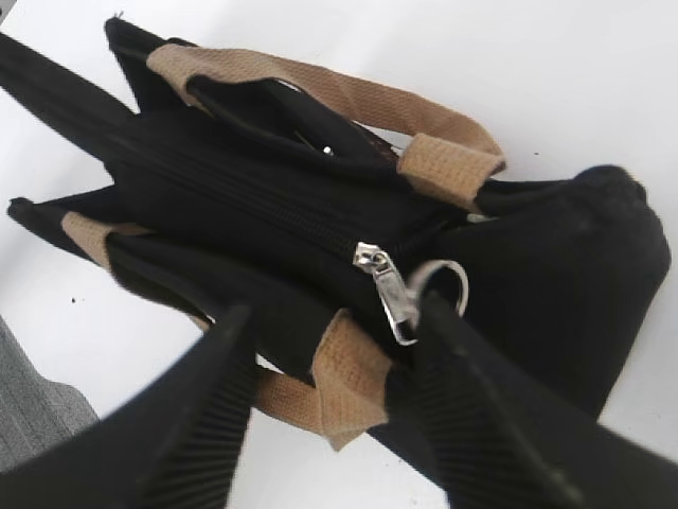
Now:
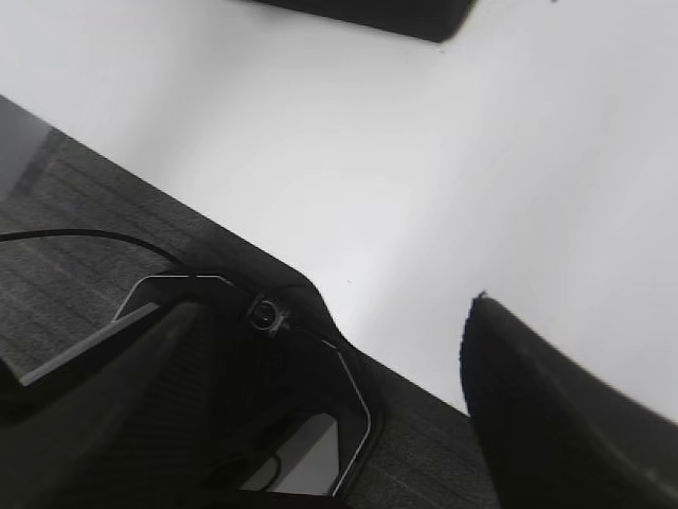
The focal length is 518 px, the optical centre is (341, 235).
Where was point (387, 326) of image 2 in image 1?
out of view
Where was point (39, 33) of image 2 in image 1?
[125, 358]
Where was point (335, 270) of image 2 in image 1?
out of view
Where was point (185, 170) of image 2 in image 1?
out of view
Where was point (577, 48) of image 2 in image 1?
out of view
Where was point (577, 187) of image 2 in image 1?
out of view
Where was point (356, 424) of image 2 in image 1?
out of view
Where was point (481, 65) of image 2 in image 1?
out of view
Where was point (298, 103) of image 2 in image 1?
out of view
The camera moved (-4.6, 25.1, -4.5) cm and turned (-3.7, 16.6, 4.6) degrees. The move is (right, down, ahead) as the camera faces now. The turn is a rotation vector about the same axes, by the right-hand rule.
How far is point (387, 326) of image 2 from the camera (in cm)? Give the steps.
Match in image 1: out of view, so can't triangulate
Depth ≈ 33.2 cm
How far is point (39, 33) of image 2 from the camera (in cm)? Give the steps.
Match in image 1: (125, 358)
Lens distortion: small
Corrected for the turn = (125, 358) rotated by (3.7, -16.6, -4.6) degrees = (-64, 369)
Disparity in y = 369 − 33 = 336 px
Pixels from centre = 369 − 235 = 134 px
Depth = (focal length × move down − pixels from centre × move ahead) / disparity = (518 × 25.1 − 134 × (-4.5)) / 336 = (13001.8 − (-603)) / 336 = 13604.8 / 336 = 40.5 cm
